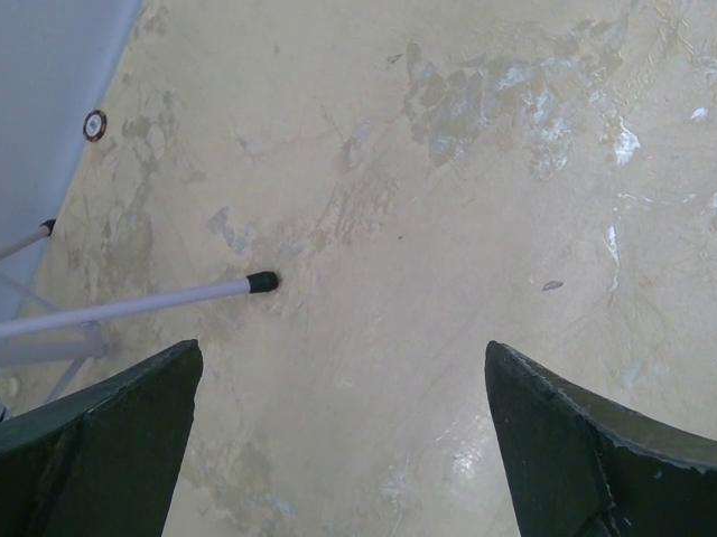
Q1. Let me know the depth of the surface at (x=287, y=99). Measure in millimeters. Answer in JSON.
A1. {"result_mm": 470}

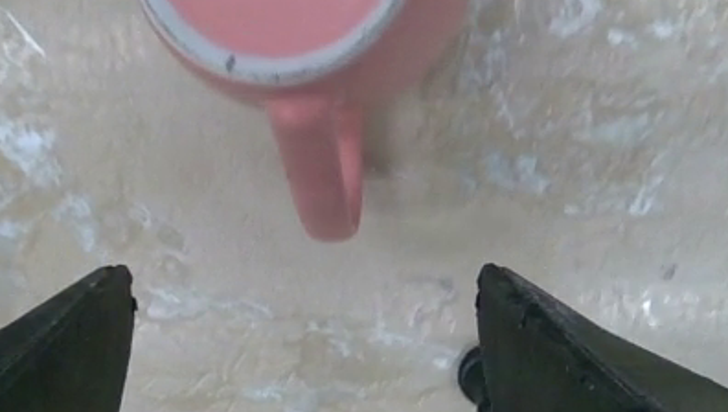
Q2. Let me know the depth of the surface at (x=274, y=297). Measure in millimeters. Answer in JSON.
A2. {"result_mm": 272}

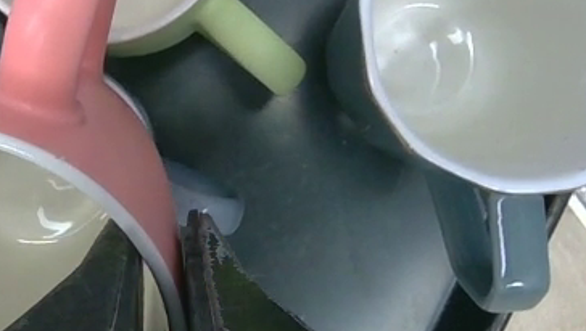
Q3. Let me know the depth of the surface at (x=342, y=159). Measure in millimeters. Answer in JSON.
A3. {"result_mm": 295}

